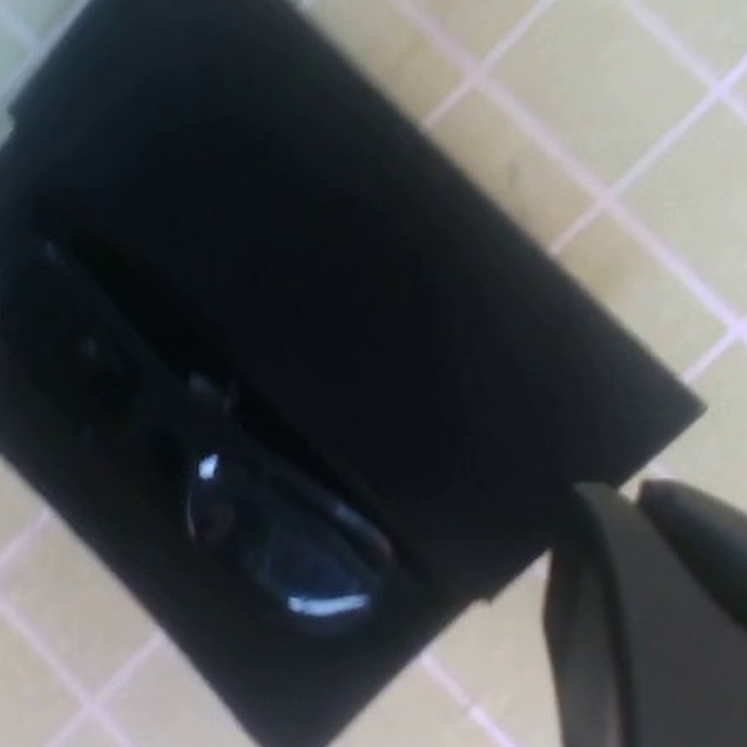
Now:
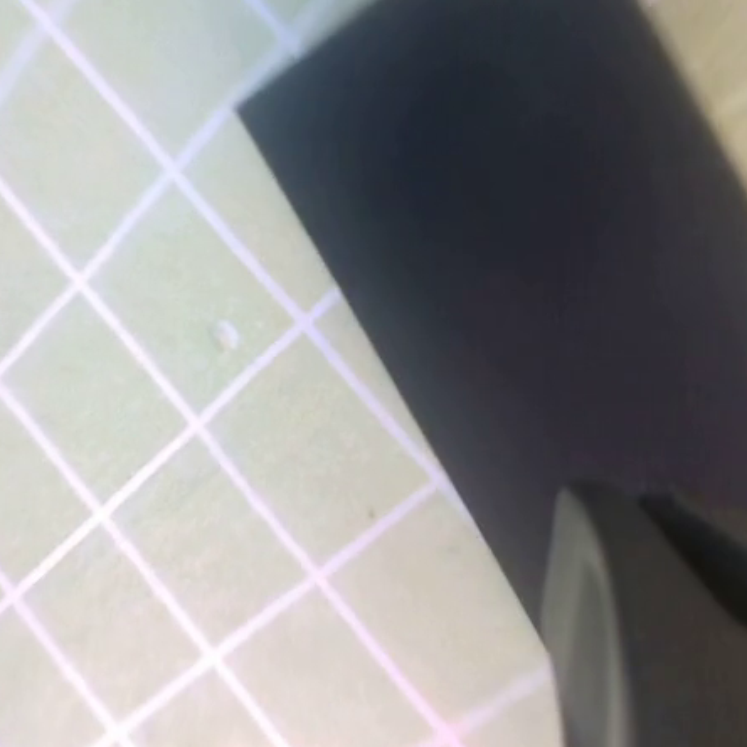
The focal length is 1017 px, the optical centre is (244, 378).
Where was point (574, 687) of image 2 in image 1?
on the gripper
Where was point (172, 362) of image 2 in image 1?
out of view
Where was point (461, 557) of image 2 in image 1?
[1, 640]
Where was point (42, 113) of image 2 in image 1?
out of view
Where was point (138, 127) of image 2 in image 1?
out of view
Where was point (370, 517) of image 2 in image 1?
out of view
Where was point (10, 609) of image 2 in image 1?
out of view
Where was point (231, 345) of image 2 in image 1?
out of view
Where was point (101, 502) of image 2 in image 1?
out of view
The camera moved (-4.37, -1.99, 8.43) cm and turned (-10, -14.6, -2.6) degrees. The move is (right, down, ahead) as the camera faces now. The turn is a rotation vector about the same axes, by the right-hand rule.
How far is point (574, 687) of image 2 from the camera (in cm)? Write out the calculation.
In image 1: it moves with the camera, so can't triangulate
Depth by eye ≈ 10.8 cm
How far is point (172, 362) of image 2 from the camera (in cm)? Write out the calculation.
In image 1: out of view, so can't triangulate
Depth by eye ≈ 25.4 cm
